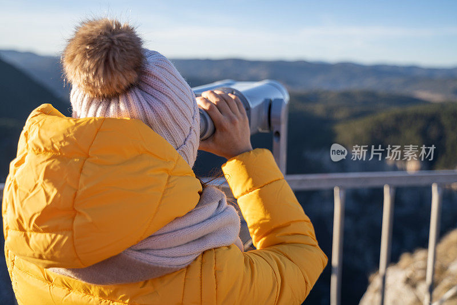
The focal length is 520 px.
1. From this vantage point, how far off is the metal binocular viewer @ (257, 110)? Measure in inches. Format: JSON
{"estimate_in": 49.6}
2. Is the distance from the camera to pixel (167, 180) smaller than the distance from the camera to the railing post @ (386, 237)? Format: JSON
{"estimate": true}
3. Report the depth value at the pink knit scarf @ (169, 245). Measure in inches. Format: JSON
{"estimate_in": 32.1}
4. Estimate how far from the lens pixel (138, 106) is. Measure in inches. Format: JSON
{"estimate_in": 32.6}
5. How far into the scene is pixel (129, 72), counting from the camera? Measure in inches. Format: JSON
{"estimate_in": 32.0}
